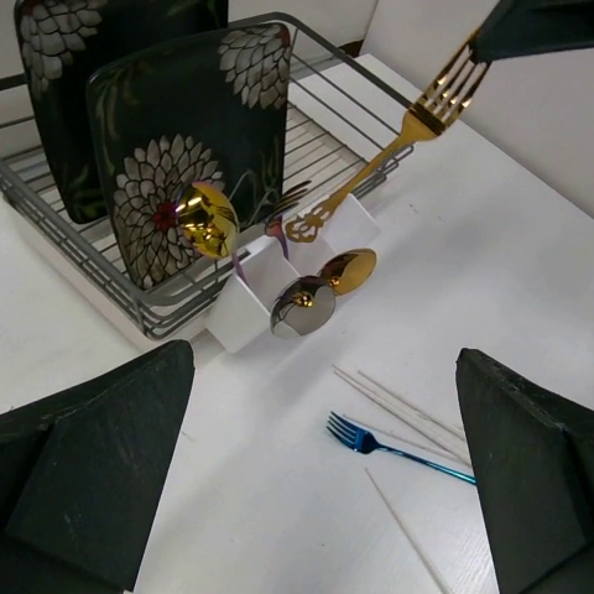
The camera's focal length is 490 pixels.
the caddy seen at x=238, y=323 distance along gripper axis	0.155 metres
L/R offset to the caddy seen at x=238, y=323	left: 0.080 metres
